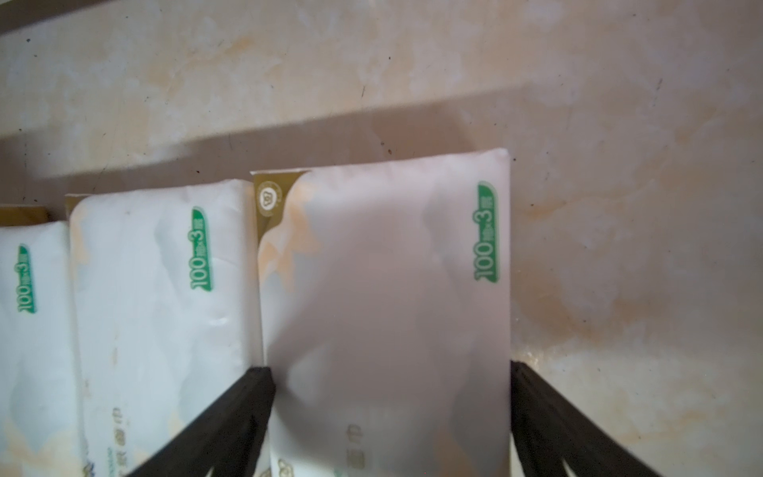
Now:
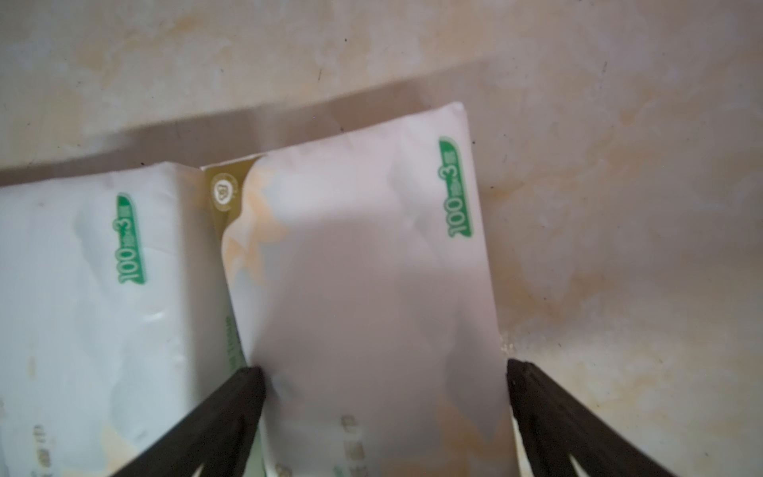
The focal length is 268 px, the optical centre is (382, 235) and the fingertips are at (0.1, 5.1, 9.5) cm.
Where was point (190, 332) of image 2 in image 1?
[247, 339]
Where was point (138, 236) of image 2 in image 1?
[208, 247]
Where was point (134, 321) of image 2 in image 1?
[201, 324]
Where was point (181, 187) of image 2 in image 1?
[245, 202]
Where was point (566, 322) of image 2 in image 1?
[607, 347]
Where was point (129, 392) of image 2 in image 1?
[194, 388]
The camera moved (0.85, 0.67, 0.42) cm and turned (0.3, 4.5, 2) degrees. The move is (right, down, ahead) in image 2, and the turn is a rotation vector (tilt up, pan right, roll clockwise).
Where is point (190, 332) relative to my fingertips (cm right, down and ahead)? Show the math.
Match in image 1: (247, 339)
Lens distortion: small
Without the rotation = (247, 339) rotated by (-0.3, -4.5, -2) degrees = (223, 350)
Shift in x = 223 - 190 = 33 px
Pixels from centre = 223 - 382 = -159 px
Depth = (focal length · move right - pixels from centre · move ahead) / shift = (268 · 0.85 - (-159) · 0.42) / 33 = (227.8 - (-66.78)) / 33 = 294.58 / 33 = 8.9 cm
Right of the camera ≈ -6.5 cm
Down from the camera ≈ 3.1 cm
From the fingertips = (right, down, depth) - fingertips = (-6.5, 3.1, 8.9) - (0.1, 5.1, 9.5) = (-6.6, -2.0, -0.6) cm
Between the fingers? no
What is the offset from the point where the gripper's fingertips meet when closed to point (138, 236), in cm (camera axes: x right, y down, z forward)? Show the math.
Match in image 1: (208, 247)
Lens distortion: small
Without the rotation = (208, 247) rotated by (-0.3, -4.5, -2) degrees = (177, 256)
Shift in x = 177 - 138 = 39 px
Pixels from centre = 177 - 382 = -205 px
Depth = (focal length · move right - pixels from centre · move ahead) / shift = (268 · 0.85 - (-205) · 0.42) / 39 = (227.8 - (-86.1)) / 39 = 313.9 / 39 = 8.0 cm
Right of the camera = (x - centre x) · depth / focal length = (138 - 382) · 8.0 / 268 = -7.3 cm
Down from the camera = (y - centre y) · depth / focal length = (236 - 235) · 8.0 / 268 = 0.0 cm
From the fingertips = (right, down, depth) - fingertips = (-7.3, 0.0, 8.0) - (0.1, 5.1, 9.5) = (-7.4, -5.1, -1.5) cm
Between the fingers? no
